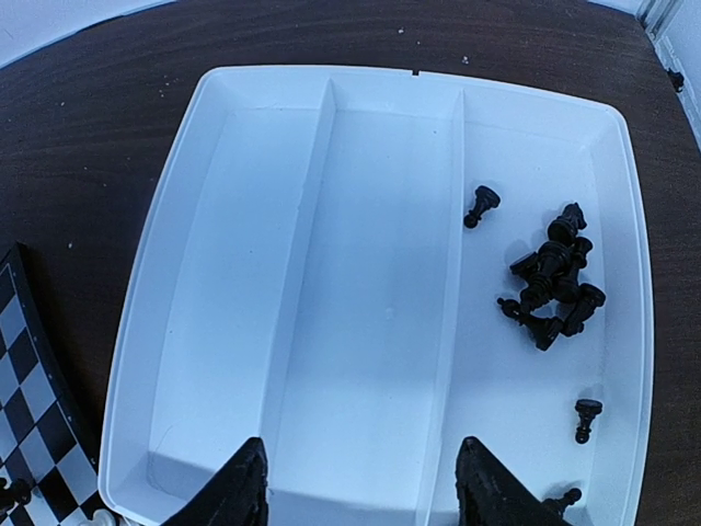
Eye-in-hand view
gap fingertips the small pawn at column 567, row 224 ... 17.0 centimeters
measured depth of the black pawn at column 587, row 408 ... 16.1 centimeters
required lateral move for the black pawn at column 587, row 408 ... Right
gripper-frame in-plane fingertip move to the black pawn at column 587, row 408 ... Right: 12.2 centimeters; down: 5.0 centimeters
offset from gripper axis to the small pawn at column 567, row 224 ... Right: 11.8 centimeters; up: 3.0 centimeters
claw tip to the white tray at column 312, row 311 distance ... 11.2 centimeters
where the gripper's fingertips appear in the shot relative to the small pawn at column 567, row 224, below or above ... Below
